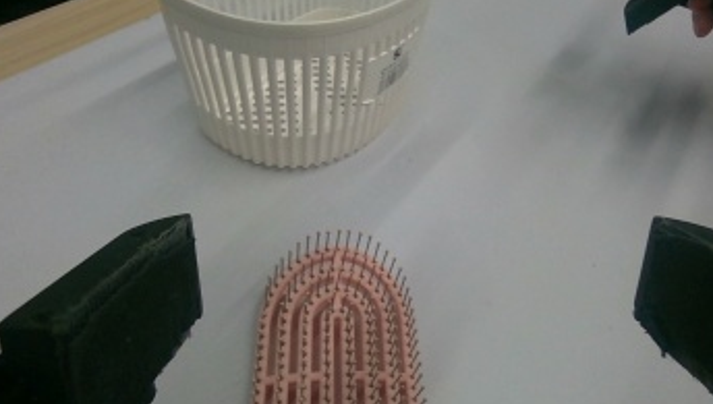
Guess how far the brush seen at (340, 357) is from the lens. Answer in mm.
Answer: 201 mm
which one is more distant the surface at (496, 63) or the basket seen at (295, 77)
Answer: the surface at (496, 63)
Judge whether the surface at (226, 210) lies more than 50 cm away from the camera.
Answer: nope
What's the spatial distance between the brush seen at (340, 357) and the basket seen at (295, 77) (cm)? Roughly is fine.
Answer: 13 cm
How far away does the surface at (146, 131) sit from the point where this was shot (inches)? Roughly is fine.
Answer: 11 in
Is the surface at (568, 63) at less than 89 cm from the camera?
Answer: yep
